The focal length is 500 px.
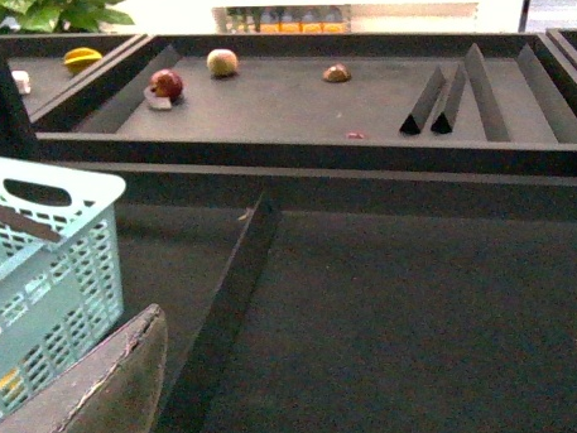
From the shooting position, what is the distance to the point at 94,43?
162.6cm

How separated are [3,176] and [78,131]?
563 millimetres

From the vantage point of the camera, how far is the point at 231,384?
0.57m

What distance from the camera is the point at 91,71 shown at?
53.20 inches

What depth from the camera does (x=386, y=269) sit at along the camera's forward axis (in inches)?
28.08

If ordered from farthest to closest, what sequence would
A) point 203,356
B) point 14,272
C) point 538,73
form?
point 538,73 > point 203,356 > point 14,272

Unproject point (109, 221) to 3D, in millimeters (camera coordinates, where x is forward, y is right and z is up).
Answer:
(558, -192, -5)

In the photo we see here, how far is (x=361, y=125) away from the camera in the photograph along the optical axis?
3.687 feet

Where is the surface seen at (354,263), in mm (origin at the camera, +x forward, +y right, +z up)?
(730, 96, -68)

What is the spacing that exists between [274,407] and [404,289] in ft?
0.79

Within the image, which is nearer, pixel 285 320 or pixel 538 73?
pixel 285 320

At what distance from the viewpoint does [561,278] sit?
0.67 meters

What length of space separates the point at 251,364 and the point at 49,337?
0.704 ft

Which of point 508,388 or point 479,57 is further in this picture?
point 479,57

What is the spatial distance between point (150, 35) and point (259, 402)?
136.2 cm

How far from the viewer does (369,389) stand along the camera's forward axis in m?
0.55

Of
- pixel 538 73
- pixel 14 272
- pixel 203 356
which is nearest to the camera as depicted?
pixel 14 272

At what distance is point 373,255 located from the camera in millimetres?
740

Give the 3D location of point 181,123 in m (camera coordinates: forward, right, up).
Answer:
(1.187, -0.246, 0.216)

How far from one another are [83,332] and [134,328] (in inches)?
21.57

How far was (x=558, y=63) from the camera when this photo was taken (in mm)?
1148

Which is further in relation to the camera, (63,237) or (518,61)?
(518,61)

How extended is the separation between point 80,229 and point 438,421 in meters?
0.41
